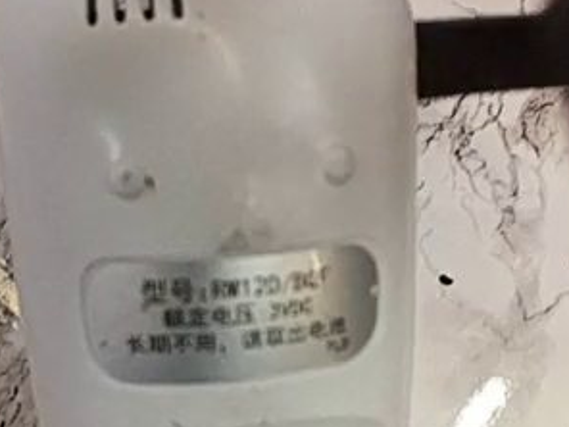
Work out which of the spot at pixel [560, 320] and the spot at pixel [14, 347] is closer to the camera.
Answer: the spot at pixel [14, 347]
What's the 3D distance the spot at pixel [527, 10] to the spot at pixel [560, 320]?
Answer: 13.2 centimetres
What is the depth value of the spot at pixel [220, 374]?
Answer: 5.6 centimetres
